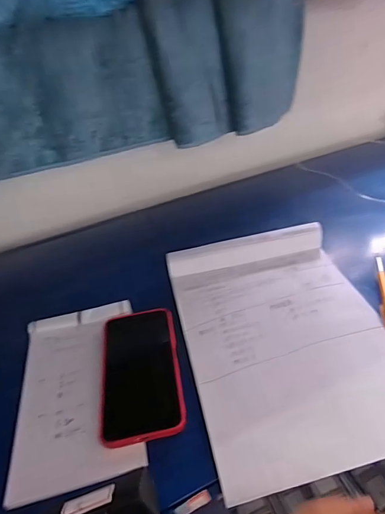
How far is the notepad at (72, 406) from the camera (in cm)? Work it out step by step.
Endpoints: (78, 311), (77, 490)
True size ≈ 18.3 cm
Size in pixels = √((78 - 77)² + (490 - 311)²) = 179 px
Focal length ≈ 390 px
Depth = focal length × true size / size in pixels = 390 × 18.3 / 179 = 39.9 cm
